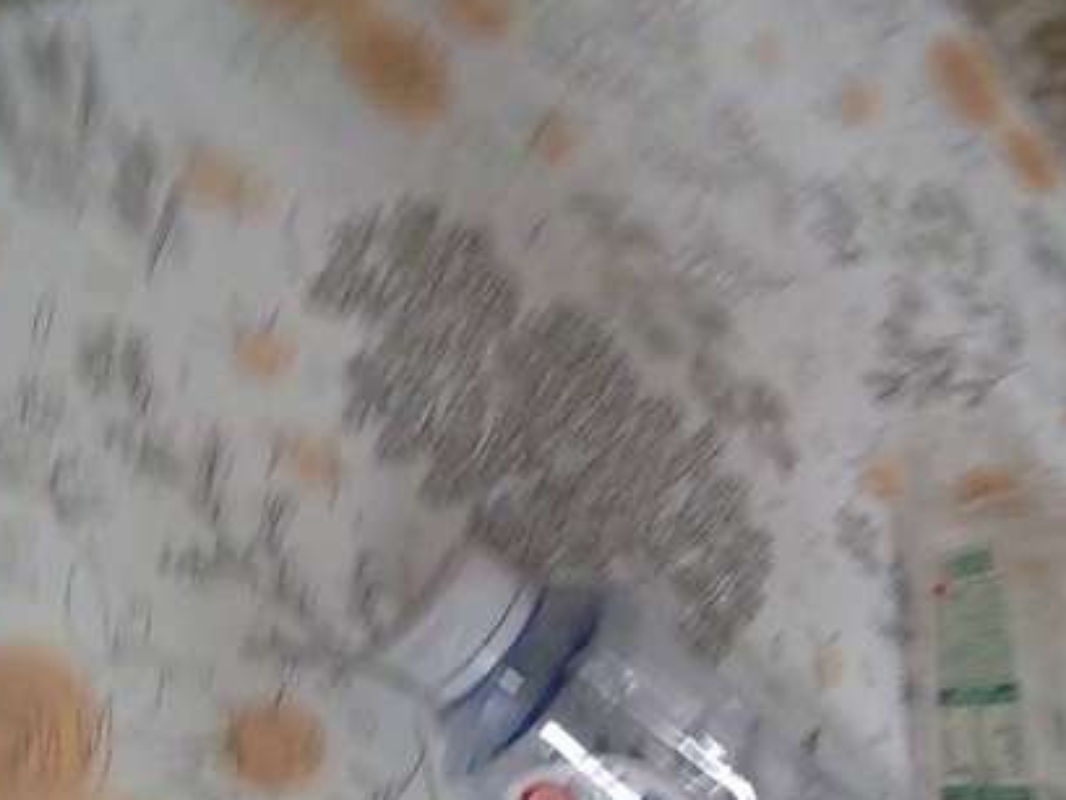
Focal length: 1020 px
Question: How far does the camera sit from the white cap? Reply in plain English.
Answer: From where the picture was taken, the white cap is about 20.7 centimetres away.

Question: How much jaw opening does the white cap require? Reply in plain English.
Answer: The white cap has a width of 3.1 centimetres.

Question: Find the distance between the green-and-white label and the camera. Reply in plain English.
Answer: Measured from the camera, the green-and-white label is 26.7 centimetres away.

